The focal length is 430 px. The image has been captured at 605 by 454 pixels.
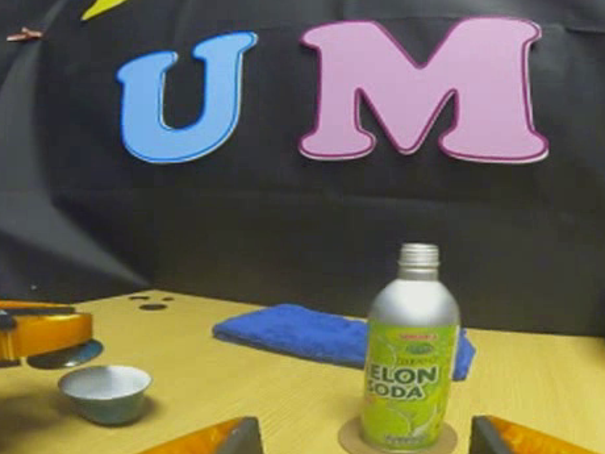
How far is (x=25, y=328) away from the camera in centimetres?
23.4

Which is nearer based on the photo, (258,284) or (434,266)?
(434,266)

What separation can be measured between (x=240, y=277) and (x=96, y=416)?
1.517 ft

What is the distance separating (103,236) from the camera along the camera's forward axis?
778 mm

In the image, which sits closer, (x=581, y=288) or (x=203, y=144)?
(x=581, y=288)

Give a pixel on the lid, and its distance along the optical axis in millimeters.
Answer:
[66, 354], 269 millimeters

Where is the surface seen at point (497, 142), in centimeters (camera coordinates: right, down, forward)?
(27.0, -14.3, 53.4)

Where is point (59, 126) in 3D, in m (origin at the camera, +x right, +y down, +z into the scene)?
(-0.548, -0.264, 0.795)

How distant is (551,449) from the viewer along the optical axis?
0.304ft

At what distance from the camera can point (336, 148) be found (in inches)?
24.67

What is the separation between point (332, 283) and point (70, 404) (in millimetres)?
454

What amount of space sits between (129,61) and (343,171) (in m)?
0.530

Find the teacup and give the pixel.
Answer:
[107,392]

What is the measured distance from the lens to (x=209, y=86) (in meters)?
0.686

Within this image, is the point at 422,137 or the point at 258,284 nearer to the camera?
the point at 422,137

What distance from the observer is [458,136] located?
0.555 metres

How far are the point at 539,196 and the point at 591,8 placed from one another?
36.9 centimetres

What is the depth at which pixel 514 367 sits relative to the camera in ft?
1.424

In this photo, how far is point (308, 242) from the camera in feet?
2.217
